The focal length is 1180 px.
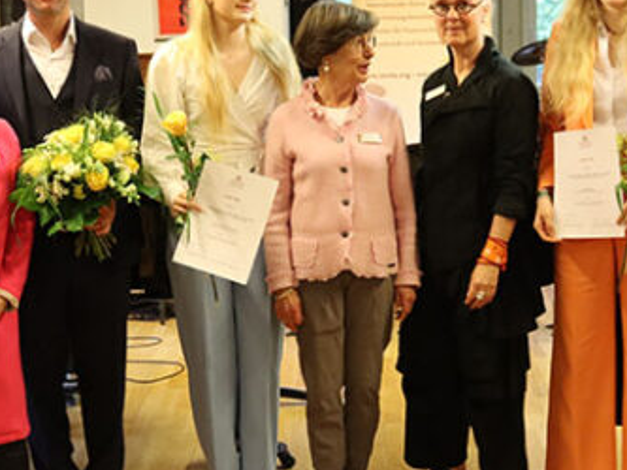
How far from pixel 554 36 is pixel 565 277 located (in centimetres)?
63

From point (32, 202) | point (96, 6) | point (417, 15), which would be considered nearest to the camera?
point (32, 202)

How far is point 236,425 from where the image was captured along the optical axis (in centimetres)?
342

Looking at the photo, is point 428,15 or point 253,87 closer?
point 253,87

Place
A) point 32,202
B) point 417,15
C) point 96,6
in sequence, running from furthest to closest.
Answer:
1. point 96,6
2. point 417,15
3. point 32,202

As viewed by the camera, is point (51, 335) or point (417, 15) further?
point (417, 15)

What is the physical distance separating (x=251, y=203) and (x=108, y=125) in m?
0.41

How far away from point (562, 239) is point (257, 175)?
0.81 metres

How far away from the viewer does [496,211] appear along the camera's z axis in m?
3.06

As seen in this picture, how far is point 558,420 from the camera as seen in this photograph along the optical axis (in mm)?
3280

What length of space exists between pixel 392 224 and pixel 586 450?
2.65ft

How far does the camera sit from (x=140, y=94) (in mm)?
3307

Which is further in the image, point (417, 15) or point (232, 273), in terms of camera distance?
point (417, 15)

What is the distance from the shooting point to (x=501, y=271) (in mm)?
3150

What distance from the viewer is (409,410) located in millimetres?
3483

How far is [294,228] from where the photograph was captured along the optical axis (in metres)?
3.12

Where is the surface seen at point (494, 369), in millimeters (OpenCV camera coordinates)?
(485, 361, 3206)

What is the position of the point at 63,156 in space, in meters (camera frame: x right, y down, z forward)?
(-0.61, -0.19, 2.85)

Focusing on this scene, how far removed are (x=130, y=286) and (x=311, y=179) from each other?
30.7 inches

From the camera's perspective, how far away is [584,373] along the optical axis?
3.18 metres

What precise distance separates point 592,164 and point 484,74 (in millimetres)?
363

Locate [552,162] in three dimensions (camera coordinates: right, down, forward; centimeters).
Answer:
(63, -19, 313)

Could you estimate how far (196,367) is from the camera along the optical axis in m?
3.30
